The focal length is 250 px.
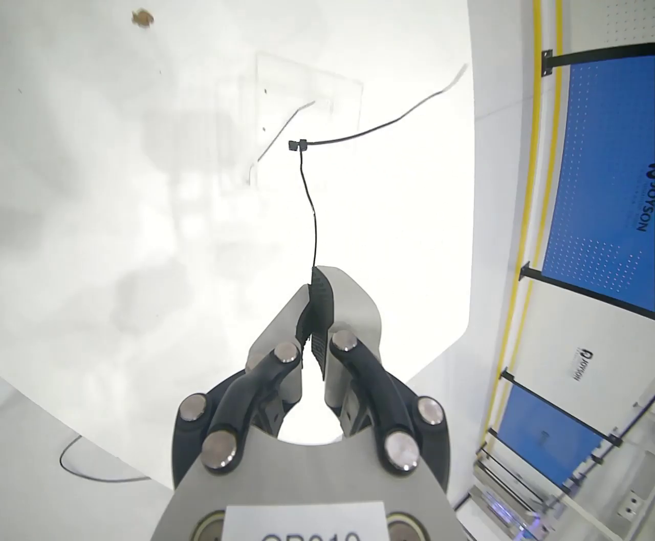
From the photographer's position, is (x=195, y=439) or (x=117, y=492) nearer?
(x=195, y=439)

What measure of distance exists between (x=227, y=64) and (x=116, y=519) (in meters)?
1.80

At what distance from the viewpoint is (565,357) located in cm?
204.6

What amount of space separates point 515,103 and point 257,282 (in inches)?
73.98

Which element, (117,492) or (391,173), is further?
(117,492)

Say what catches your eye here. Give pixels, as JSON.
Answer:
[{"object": "zip tie", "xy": [297, 144]}]

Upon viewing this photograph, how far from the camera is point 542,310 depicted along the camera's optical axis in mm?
2099

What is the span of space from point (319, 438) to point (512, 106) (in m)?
1.89

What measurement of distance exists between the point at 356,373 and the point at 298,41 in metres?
0.27

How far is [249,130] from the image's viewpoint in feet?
0.70

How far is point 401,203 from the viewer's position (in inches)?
12.83

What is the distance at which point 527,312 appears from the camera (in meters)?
2.24

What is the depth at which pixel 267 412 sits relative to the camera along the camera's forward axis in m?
0.07

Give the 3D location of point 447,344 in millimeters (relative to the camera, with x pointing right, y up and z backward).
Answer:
(276, -163, -512)

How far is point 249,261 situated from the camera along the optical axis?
25.4 cm

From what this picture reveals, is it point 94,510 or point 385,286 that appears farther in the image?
point 94,510

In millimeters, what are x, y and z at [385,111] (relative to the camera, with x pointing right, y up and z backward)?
(78, 174, -270)

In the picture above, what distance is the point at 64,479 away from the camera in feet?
2.87
